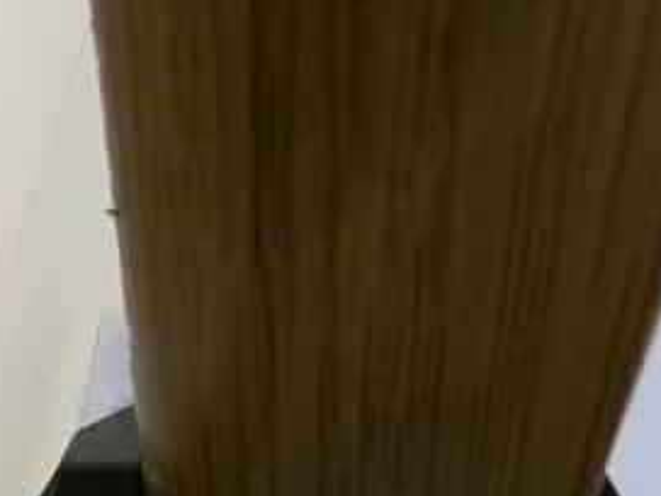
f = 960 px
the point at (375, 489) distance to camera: 6.0 centimetres.
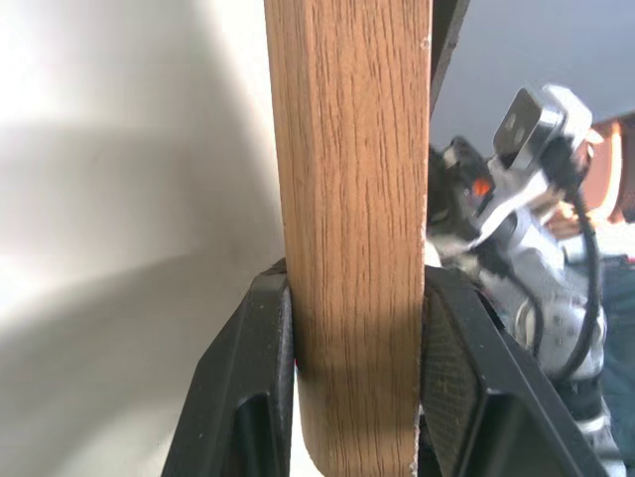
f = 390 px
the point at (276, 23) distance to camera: 7.0 centimetres.
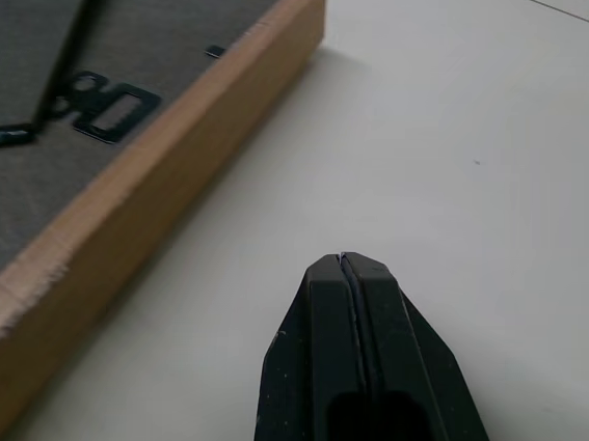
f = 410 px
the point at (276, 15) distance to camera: 13.0 centimetres.
